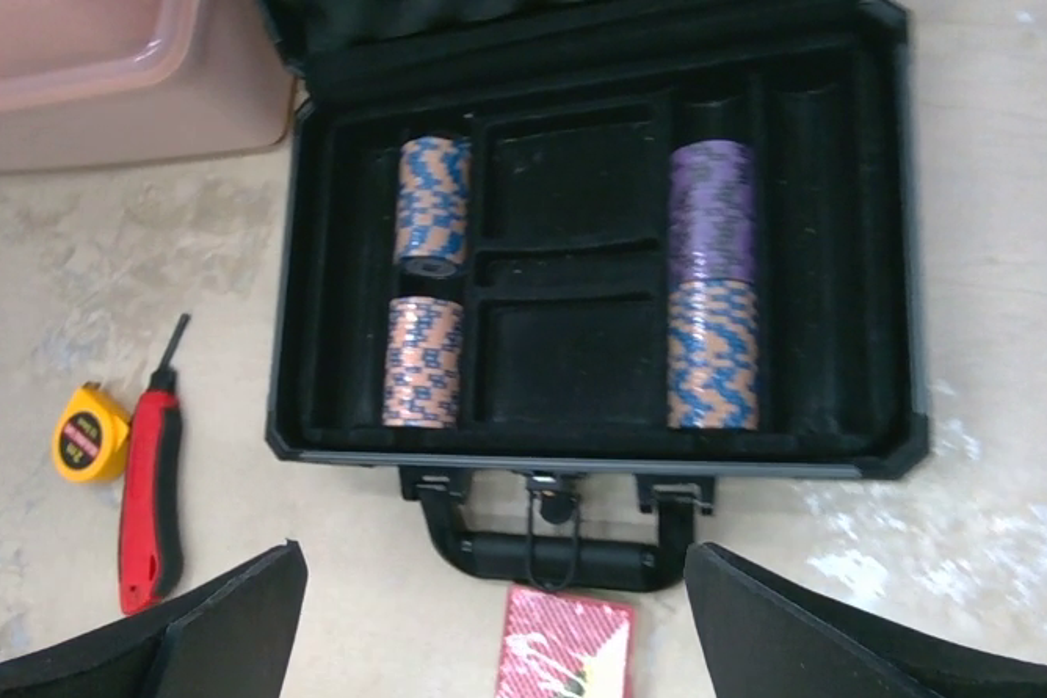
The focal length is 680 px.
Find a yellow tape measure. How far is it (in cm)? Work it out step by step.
Location: (90, 446)
Edge pixels: (86, 481), (95, 383)
Apparent span = sqrt((95 - 86)^2 + (481 - 383)^2) = 98 px
Real span ≈ 6.9 cm
Depth = focal length * real span / apparent span = 680 * 6.9 / 98 = 47.9 cm
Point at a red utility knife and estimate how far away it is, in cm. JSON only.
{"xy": [149, 508], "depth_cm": 43.2}
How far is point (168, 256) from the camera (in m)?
0.48
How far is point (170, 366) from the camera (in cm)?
46.7
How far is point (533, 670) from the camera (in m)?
0.34
